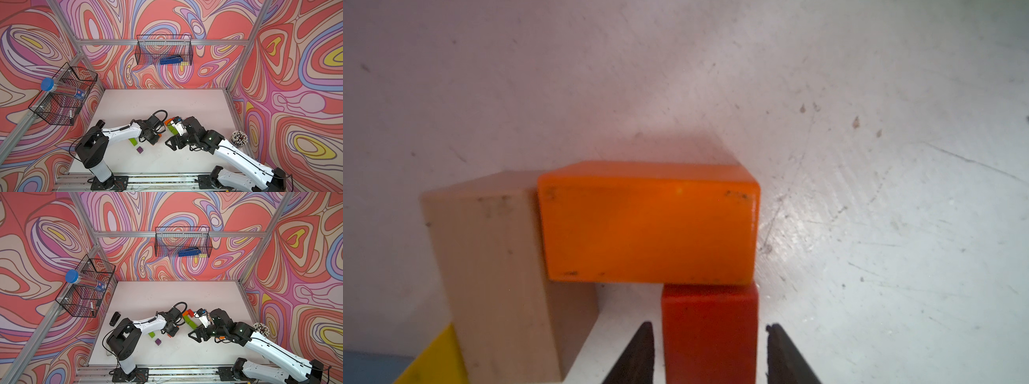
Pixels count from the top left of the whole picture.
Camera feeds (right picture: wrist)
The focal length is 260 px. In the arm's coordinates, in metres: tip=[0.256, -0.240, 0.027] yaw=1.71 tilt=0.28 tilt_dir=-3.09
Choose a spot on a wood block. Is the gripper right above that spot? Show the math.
Wood block: at (491, 275)
Going straight down, the gripper lands at: (708, 337)
Offset right in the image ≈ -0.062 m
Offset up in the image ≈ 0.031 m
Image right, in the arm's axes = (cos(yaw), sin(yaw)) = (cos(1.71), sin(1.71)) = (-0.139, 0.990)
Image up, in the arm's axes = (-sin(yaw), cos(yaw)) = (-0.990, -0.139)
Move = offset right × image right + offset up × image up = -0.062 × (-0.139, 0.990) + 0.031 × (-0.990, -0.139) = (-0.022, -0.066) m
New position = tip + move = (0.256, -0.240) + (-0.022, -0.066) = (0.234, -0.306) m
Distance to move = √((-0.022)² + (-0.066)²) = 0.070 m
Lined up (within 0.02 m)? 0.070 ≥ 0.02, so no
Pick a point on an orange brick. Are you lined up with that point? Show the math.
Orange brick: at (648, 231)
Going straight down, the gripper lands at: (708, 337)
Offset right in the image ≈ -0.017 m
Offset up in the image ≈ 0.044 m
Image right, in the arm's axes = (cos(yaw), sin(yaw)) = (cos(1.71), sin(1.71)) = (-0.139, 0.990)
Image up, in the arm's axes = (-sin(yaw), cos(yaw)) = (-0.990, -0.139)
Move = offset right × image right + offset up × image up = -0.017 × (-0.139, 0.990) + 0.044 × (-0.990, -0.139) = (-0.041, -0.023) m
New position = tip + move = (0.256, -0.240) + (-0.041, -0.023) = (0.215, -0.263) m
Distance to move = √((-0.041)² + (-0.023)²) = 0.047 m
Lined up (within 0.02 m)? 0.047 ≥ 0.02, so no
